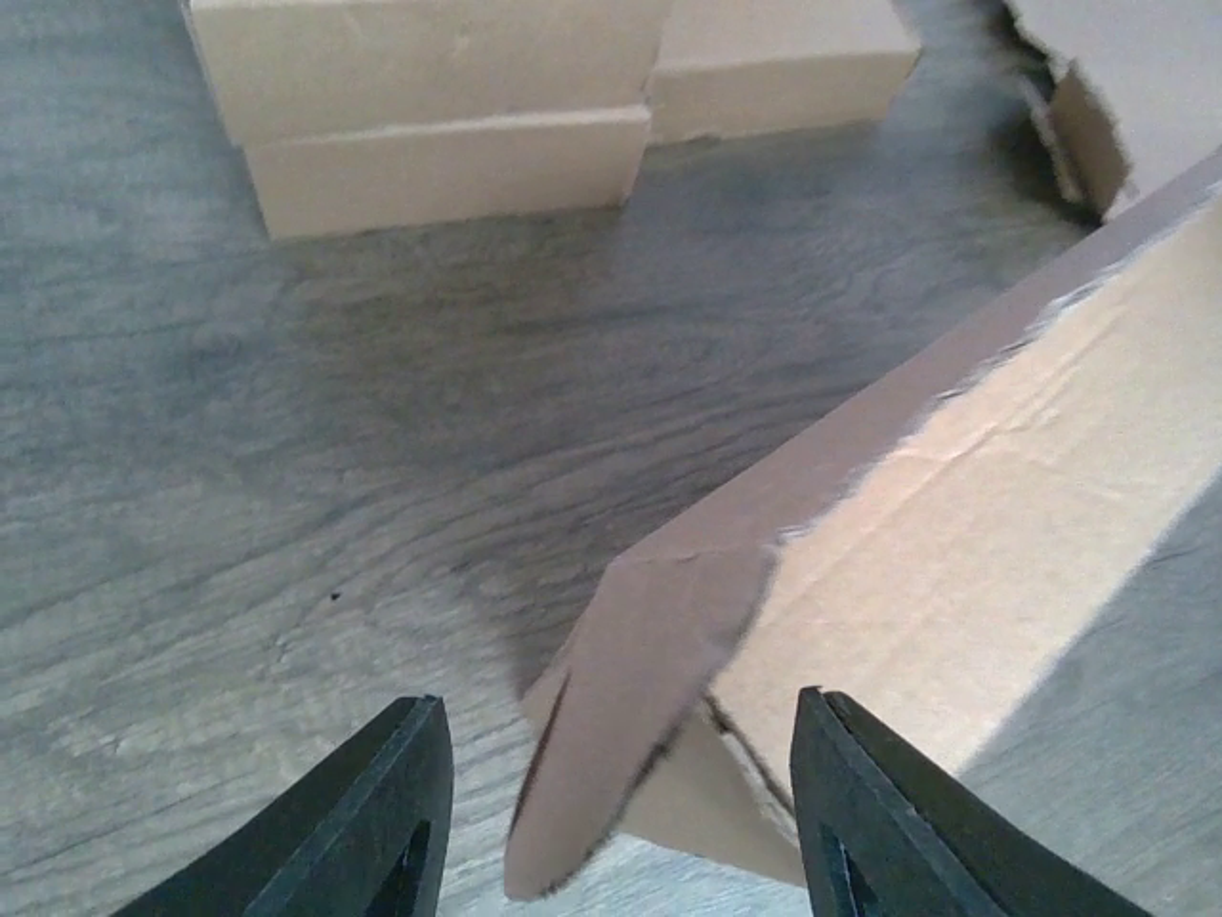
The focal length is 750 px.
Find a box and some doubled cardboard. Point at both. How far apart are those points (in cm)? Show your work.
Box: pixel (527, 163), depth ≈ 35.7 cm
Doubled cardboard: pixel (1131, 115), depth ≈ 52.1 cm
Offset in the image plane ≈ 41.7 cm
Depth offset = 52.1 − 35.7 = 16.4 cm
Straight-line distance = √(offset in the image plane² + depth offset²) = √(41.7² + 16.4²) = 44.8 cm
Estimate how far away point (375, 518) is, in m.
0.314
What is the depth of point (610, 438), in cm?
35.2
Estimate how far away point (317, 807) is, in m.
0.065
